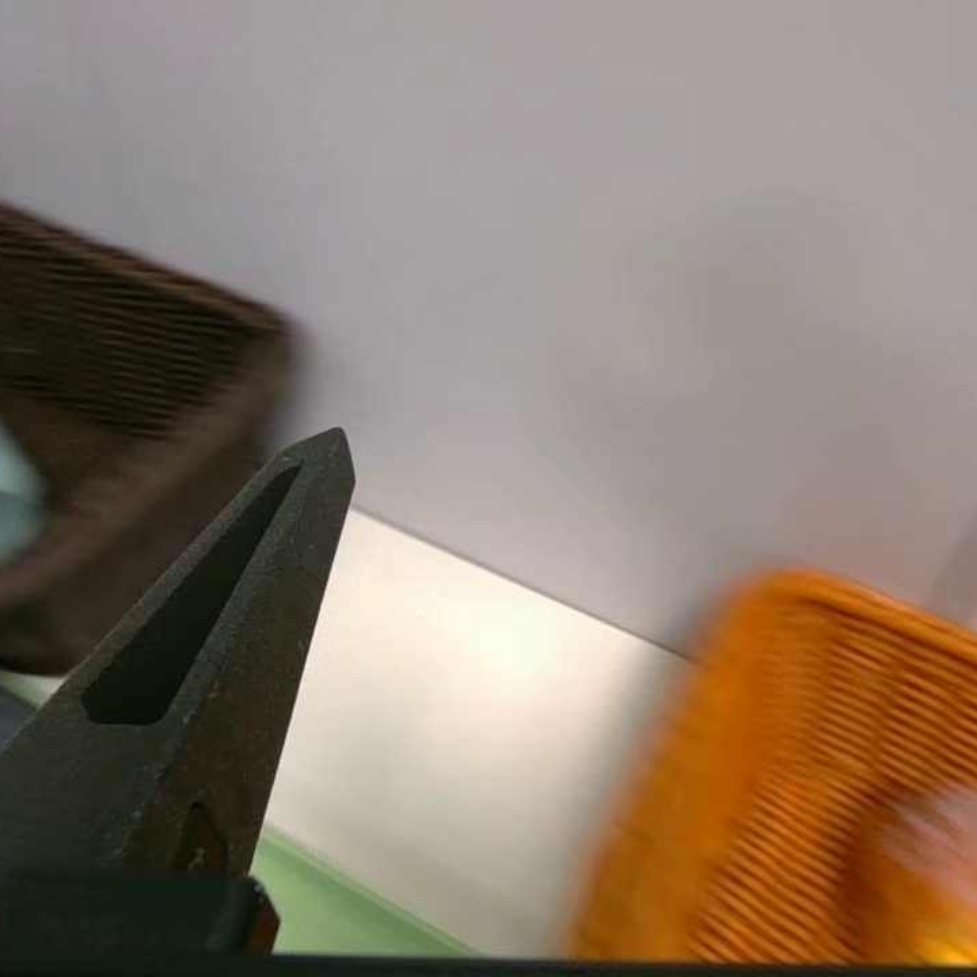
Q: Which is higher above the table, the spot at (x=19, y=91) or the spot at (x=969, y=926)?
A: The spot at (x=19, y=91).
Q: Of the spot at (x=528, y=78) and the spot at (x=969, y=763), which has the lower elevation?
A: The spot at (x=969, y=763).
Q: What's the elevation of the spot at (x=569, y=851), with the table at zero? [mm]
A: 0 millimetres.
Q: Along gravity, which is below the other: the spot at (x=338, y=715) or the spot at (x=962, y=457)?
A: The spot at (x=338, y=715).
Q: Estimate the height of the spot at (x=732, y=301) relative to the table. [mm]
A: 193 millimetres.
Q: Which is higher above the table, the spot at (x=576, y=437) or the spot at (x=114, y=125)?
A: The spot at (x=114, y=125).
